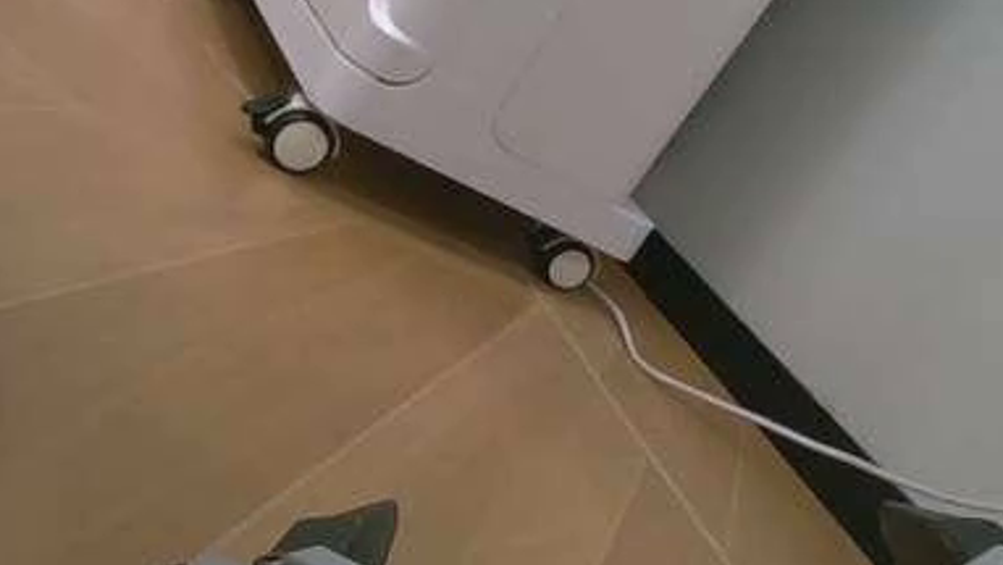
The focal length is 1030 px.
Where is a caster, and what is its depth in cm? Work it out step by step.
Pixel: (298, 135)
Opposite edges: (274, 95), (317, 167)
Size in pixels = √((317 − 274)² + (167 − 95)²) = 84 px
Real size ≈ 6.1 cm
Distance = focal length × real size / size in pixels = 1030 × 6.1 / 84 = 74.8 cm
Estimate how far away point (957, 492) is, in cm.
82.9
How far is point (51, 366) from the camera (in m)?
0.421
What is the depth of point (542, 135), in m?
0.828
